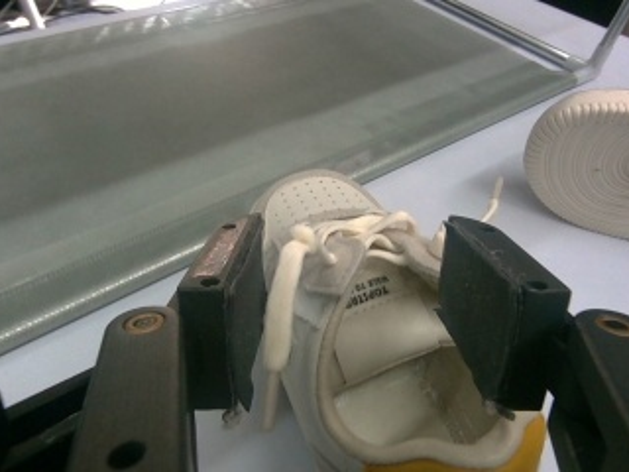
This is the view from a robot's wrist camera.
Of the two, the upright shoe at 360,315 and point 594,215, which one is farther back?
point 594,215
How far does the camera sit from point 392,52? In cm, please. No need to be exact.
36 centimeters
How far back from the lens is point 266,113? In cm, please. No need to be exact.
29 centimeters
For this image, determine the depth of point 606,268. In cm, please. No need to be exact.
22 centimeters
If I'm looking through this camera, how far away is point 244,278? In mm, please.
86 millimeters
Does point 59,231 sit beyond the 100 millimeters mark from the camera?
yes
